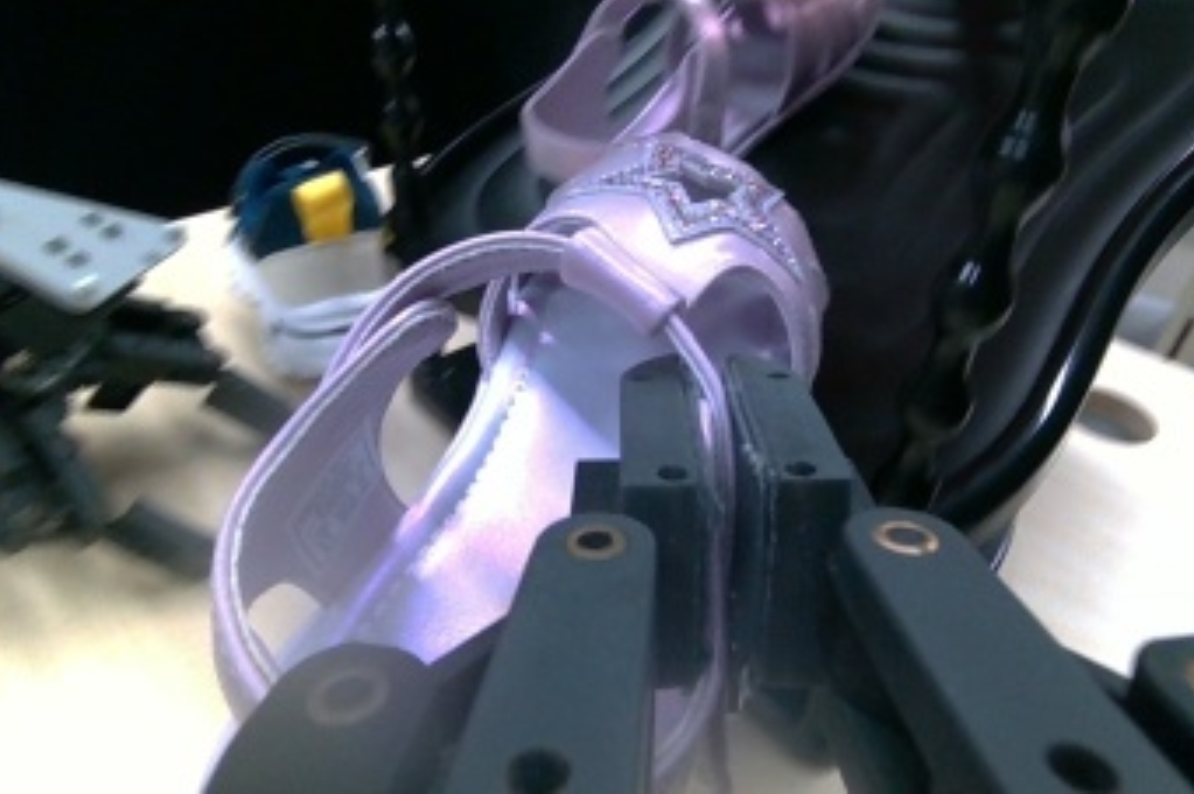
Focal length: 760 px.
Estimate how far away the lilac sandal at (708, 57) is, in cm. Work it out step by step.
True span ≈ 13.2 cm
Edges: (547, 83), (869, 33)
Span in pixels = √((869 - 547)² + (83 - 33)²) = 326 px
Depth = focal length · true span / span in pixels = 760 · 13.2 / 326 = 30.8 cm
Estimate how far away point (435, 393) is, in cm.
37.8
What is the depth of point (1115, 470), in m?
0.372
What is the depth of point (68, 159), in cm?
112.7
